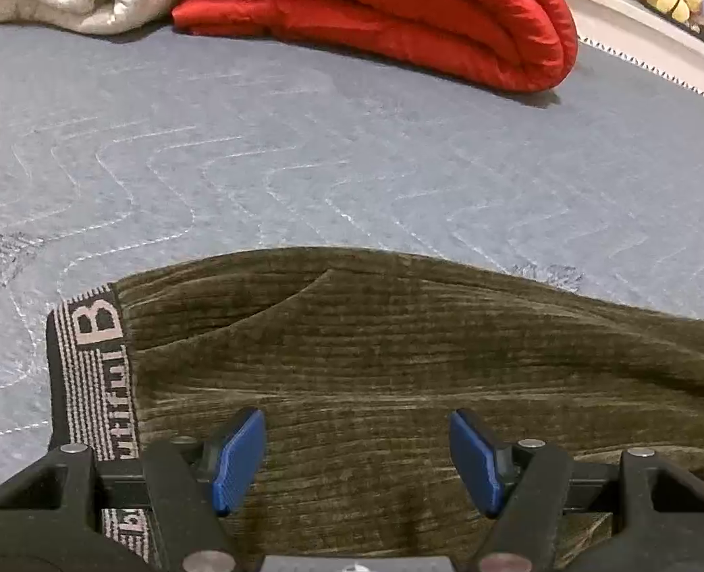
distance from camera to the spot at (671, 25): 102.6 centimetres
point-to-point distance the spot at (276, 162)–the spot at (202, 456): 40.9 centimetres
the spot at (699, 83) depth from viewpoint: 109.8 centimetres
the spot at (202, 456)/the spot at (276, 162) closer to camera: The spot at (202, 456)
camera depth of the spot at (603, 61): 102.4 centimetres
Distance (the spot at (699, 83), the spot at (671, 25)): 19.5 centimetres
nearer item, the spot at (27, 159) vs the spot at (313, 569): The spot at (313, 569)
